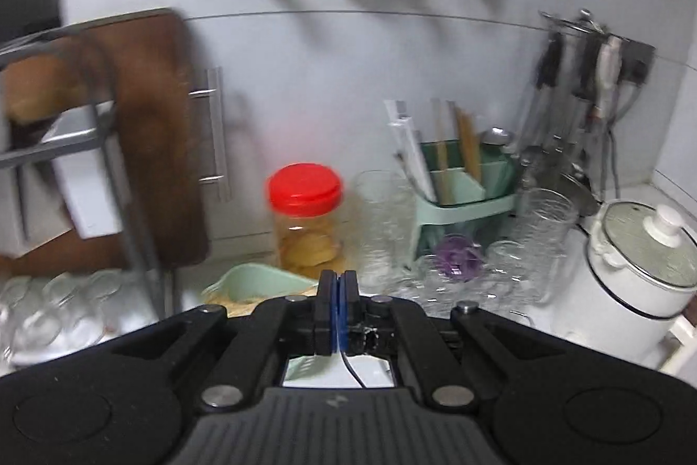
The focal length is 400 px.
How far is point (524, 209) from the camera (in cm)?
50.8
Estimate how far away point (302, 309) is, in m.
0.10
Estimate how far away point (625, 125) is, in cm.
73.1
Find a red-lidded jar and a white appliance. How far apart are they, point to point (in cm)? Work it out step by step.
Red-lidded jar: pixel (303, 193), depth ≈ 46.7 cm
White appliance: pixel (641, 269), depth ≈ 33.5 cm
Gap across the image ≈ 38.7 cm
Depth gap = 46.7 - 33.5 = 13.2 cm
Straight-line distance = √(gap across the image² + depth gap²) = √(38.7² + 13.2²) = 40.9 cm
